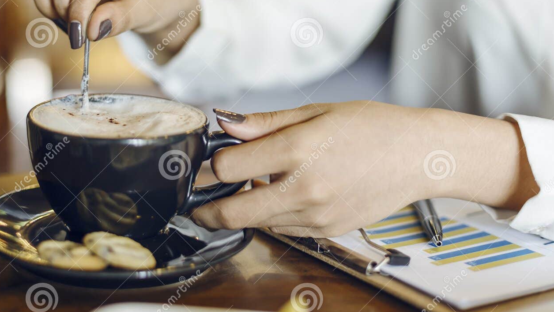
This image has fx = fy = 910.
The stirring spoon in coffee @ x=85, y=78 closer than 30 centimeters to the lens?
no

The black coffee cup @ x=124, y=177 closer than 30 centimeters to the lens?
no

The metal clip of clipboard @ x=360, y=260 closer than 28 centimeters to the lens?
no

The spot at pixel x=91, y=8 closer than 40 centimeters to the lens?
no

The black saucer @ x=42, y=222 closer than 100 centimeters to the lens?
yes

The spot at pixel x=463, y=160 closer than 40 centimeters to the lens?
no

